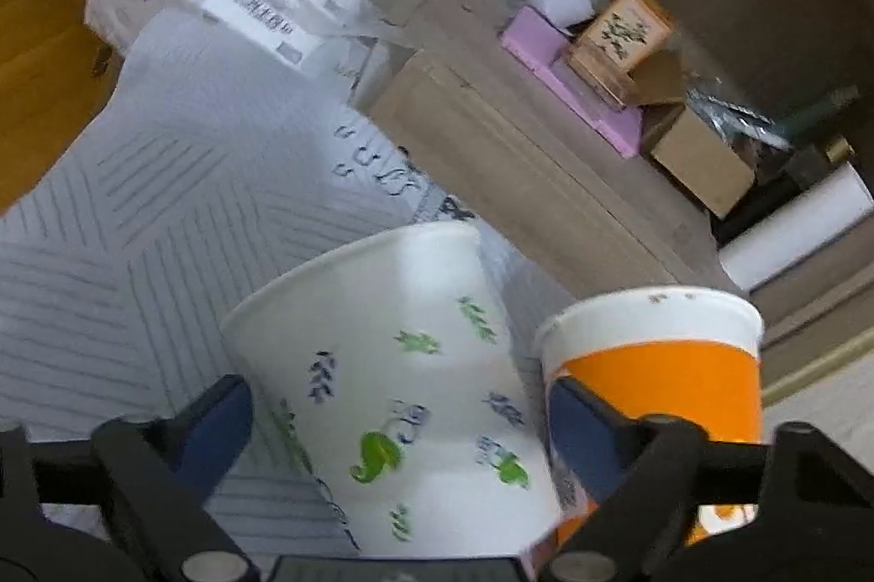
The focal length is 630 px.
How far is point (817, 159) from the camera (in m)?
0.55
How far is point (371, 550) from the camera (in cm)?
13.7
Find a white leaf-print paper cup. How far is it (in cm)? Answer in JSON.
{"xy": [379, 353], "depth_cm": 13.5}
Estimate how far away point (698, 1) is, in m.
0.64
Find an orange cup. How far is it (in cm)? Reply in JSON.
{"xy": [650, 349], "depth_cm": 18.2}
